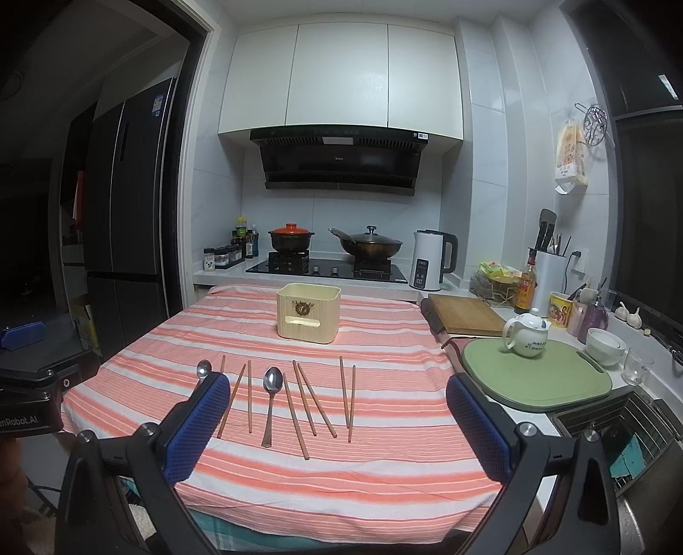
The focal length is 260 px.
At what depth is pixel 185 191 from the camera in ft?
3.117

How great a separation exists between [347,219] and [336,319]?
0.992 m

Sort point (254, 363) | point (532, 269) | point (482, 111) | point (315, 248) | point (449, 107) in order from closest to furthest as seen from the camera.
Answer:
1. point (254, 363)
2. point (532, 269)
3. point (482, 111)
4. point (449, 107)
5. point (315, 248)

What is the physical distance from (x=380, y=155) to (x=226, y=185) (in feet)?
2.872

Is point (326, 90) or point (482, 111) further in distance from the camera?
point (326, 90)

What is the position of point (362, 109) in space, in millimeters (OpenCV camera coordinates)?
(123, -882, 1022)

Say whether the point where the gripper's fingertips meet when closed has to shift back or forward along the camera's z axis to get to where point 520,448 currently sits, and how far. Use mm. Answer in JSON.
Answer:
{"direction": "back", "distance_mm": 70}

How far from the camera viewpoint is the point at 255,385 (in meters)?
0.496

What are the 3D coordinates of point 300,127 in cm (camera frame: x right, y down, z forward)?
(-17.5, -81.5, 107.9)

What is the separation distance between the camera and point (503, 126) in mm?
856

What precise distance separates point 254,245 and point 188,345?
1.058m

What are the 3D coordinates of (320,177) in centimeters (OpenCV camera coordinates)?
(-9.1, -66.4, 137.7)

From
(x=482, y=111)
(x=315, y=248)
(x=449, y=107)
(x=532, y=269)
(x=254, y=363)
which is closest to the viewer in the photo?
(x=254, y=363)

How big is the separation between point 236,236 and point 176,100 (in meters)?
0.883

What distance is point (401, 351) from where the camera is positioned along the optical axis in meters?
0.661

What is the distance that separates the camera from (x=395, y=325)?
826 mm

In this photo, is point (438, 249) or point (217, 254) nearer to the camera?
point (438, 249)

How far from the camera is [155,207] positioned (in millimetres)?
979

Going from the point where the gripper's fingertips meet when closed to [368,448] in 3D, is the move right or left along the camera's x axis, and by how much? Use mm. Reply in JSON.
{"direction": "right", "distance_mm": 48}

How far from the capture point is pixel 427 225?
4.953 ft

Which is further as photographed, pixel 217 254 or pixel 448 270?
pixel 217 254

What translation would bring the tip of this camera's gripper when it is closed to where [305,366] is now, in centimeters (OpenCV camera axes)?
(-7.1, 12.6, 44.9)

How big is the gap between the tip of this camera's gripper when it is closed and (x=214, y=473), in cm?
30.7

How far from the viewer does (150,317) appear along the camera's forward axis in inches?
45.03

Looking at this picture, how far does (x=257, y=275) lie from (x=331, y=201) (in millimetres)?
695

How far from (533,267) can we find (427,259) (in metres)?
0.431

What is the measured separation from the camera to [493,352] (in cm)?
50.9
